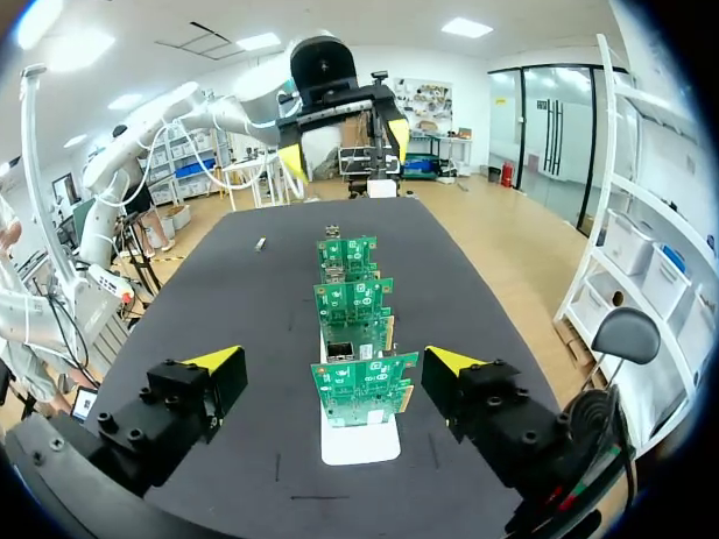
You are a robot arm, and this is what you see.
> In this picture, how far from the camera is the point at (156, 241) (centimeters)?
217.9 cm.
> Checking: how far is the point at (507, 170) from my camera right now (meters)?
3.568 m.
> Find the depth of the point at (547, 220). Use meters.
2.479 m.
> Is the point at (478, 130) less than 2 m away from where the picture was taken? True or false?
False.
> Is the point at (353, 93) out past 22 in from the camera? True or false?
False.
